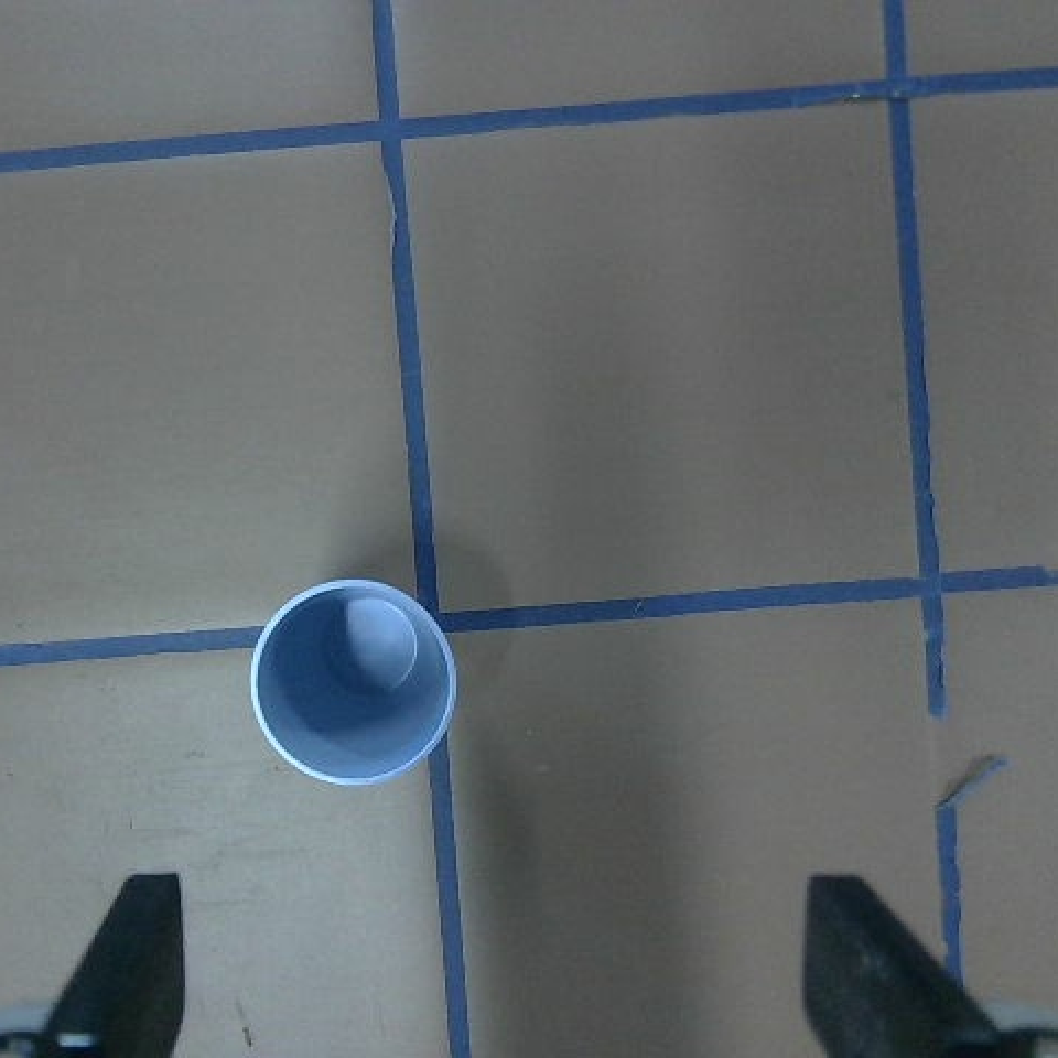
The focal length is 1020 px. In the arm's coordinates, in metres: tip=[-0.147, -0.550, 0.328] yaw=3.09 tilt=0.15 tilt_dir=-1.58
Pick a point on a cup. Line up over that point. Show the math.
Cup: at (353, 662)
Spot straight below the gripper: (449, 700)
Error right in the image ≈ -0.043 m
Error up in the image ≈ 0.008 m
Image right, in the arm's axes = (cos(yaw), sin(yaw)) = (cos(3.09), sin(3.09)) = (-0.999, 0.052)
Image up, in the arm's axes = (-sin(yaw), cos(yaw)) = (-0.052, -0.999)
Move = error right * image right + error up * image up = -0.043 * (-0.999, 0.052) + 0.008 * (-0.052, -0.999) = (0.043, -0.010) m
Target = tip + move = (-0.147, -0.550) + (0.043, -0.010) = (-0.104, -0.560) m
Length of the move = sqrt(0.043^2 + (-0.010)^2) = 0.044 m
Already lined up (within 0.02 m)? 0.044 >= 0.02, so no
